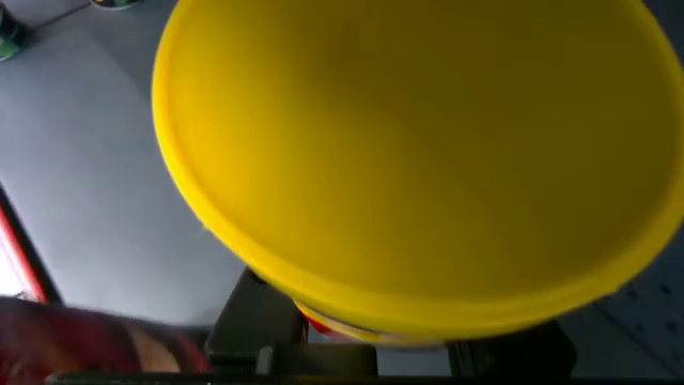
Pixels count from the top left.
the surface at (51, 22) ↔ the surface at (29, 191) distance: 217 mm
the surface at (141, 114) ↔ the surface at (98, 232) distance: 117 mm
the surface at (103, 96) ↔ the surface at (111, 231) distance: 146 mm
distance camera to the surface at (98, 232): 273 mm
